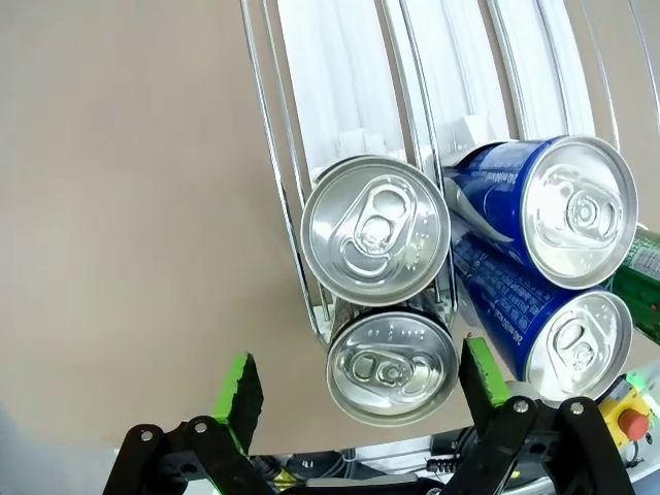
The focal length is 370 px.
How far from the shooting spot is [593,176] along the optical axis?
0.10 m

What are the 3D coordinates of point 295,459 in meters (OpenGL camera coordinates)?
(-0.048, -0.290, -0.468)

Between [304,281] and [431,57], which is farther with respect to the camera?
[304,281]

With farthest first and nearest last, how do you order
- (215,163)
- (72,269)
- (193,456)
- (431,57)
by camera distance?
(72,269) > (215,163) > (431,57) > (193,456)

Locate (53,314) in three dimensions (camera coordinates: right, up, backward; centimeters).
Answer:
(-27.1, -6.0, -29.3)

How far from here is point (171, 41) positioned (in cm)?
23.3

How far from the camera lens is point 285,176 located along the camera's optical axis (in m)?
0.25

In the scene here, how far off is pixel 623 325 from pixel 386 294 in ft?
0.32

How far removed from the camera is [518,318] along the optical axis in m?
0.13

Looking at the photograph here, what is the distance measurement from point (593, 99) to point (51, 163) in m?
0.45

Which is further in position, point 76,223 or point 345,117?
point 76,223

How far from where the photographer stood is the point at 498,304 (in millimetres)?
152

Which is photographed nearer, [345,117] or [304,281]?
[345,117]

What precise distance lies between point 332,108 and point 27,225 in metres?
0.30

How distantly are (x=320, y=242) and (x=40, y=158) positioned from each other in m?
0.30

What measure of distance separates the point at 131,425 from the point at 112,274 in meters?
0.16

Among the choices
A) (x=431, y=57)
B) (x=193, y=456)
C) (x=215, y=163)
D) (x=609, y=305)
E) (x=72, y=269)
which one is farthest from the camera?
(x=72, y=269)

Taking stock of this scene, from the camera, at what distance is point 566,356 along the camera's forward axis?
115 mm

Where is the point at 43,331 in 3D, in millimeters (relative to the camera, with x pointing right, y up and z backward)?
(-294, -81, -299)

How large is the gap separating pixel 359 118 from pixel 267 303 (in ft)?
0.48

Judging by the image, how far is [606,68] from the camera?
0.21 meters

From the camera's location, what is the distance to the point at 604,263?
0.11 metres

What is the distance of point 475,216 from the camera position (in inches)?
6.17
